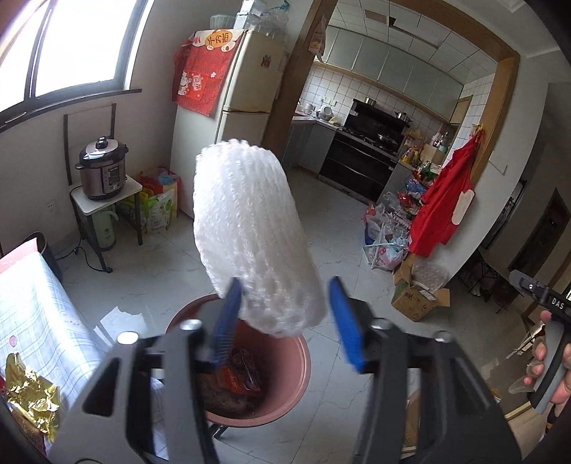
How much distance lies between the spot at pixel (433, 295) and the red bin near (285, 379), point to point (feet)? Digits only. 4.8
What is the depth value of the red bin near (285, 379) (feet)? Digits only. 1.2
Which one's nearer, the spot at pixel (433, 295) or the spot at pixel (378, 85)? spot at pixel (433, 295)
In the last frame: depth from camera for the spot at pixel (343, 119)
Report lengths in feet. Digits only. 9.8
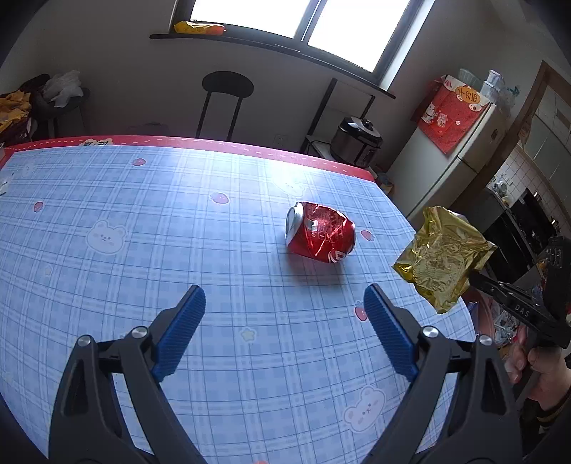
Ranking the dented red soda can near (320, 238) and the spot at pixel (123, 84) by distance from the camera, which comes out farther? spot at pixel (123, 84)
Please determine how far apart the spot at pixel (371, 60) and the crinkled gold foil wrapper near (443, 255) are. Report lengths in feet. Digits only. 5.3
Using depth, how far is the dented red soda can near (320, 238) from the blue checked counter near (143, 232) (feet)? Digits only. 0.8
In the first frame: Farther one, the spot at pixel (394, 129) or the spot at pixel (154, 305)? spot at pixel (394, 129)
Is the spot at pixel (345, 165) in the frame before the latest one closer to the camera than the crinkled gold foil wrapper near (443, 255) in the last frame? No
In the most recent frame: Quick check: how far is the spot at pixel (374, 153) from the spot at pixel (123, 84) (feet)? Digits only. 4.7
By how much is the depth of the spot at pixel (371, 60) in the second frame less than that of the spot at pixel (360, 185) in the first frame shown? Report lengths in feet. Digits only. 5.6
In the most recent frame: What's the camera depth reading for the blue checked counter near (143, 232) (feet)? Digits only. 0.8
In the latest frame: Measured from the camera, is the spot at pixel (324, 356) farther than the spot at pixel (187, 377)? Yes
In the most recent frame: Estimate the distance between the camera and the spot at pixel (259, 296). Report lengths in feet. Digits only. 0.8
